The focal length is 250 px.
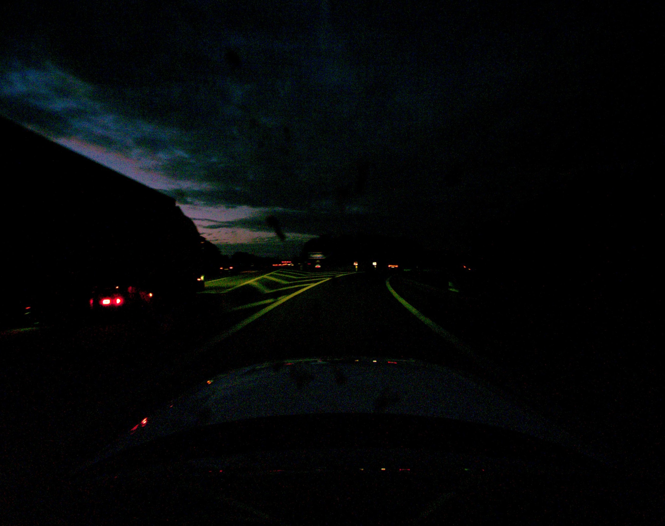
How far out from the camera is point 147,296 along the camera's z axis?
806 cm

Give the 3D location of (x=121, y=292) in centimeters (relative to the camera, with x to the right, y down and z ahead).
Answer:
(-608, 87, 704)

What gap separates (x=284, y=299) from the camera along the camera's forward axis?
9.69 metres

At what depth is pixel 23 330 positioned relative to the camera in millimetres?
5112

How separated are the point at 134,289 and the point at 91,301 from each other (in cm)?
176

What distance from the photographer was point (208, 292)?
1315 cm

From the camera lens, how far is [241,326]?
19.0 ft

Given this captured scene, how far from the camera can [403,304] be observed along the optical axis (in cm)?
906

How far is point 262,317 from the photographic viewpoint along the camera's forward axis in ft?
22.0

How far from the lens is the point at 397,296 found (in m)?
11.4

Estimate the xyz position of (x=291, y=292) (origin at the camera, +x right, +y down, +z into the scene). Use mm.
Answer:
(-2164, 1441, 11732)

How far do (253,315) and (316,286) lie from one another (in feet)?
25.4

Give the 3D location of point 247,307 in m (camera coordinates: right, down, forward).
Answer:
(-3.01, 1.50, 8.34)

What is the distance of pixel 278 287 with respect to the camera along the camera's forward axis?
13.8 metres
